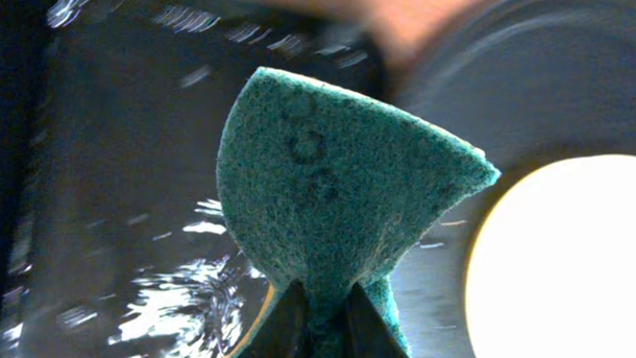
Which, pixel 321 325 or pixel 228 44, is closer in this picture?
pixel 321 325

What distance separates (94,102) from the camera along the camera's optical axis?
0.594ft

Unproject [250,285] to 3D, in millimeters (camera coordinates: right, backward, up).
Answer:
(-39, -197, -62)

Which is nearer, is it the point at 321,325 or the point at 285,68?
the point at 321,325

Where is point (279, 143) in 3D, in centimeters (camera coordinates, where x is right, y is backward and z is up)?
(-0.9, -8.2, 0.8)

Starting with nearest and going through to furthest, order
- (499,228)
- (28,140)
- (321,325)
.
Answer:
(321,325)
(28,140)
(499,228)

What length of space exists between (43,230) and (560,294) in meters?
0.322

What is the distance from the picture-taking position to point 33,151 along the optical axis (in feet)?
0.571

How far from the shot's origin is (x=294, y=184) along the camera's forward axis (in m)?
0.082

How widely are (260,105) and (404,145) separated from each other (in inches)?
1.41

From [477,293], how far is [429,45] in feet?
0.539

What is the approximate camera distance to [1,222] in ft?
0.535

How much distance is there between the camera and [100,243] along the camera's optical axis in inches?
7.22

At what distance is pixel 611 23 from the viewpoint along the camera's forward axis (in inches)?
9.04

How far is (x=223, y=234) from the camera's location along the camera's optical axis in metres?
0.194

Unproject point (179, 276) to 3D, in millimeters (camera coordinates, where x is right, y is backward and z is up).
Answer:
(-77, -190, -54)

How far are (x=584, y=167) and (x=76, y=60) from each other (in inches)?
12.69

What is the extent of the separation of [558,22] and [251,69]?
207 millimetres

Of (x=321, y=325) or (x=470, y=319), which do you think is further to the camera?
(x=470, y=319)

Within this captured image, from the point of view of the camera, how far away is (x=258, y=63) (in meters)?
0.193

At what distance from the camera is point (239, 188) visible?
8.9 centimetres

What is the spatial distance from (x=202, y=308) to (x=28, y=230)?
9.8cm

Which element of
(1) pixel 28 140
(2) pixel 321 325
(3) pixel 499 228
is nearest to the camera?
(2) pixel 321 325
